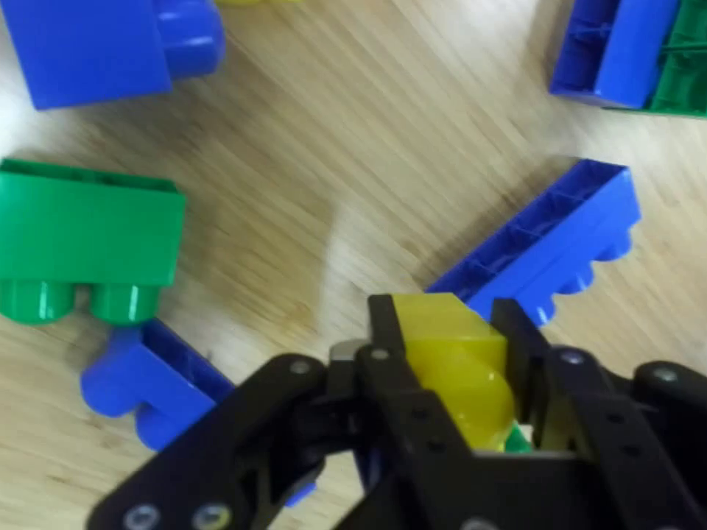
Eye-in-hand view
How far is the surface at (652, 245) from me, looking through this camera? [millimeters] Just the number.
372

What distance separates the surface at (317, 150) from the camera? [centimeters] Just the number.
25.0

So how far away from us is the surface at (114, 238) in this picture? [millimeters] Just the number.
197

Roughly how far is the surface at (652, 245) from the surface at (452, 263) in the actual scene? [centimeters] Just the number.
16.5

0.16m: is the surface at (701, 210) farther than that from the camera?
yes

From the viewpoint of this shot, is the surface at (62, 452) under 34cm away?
yes

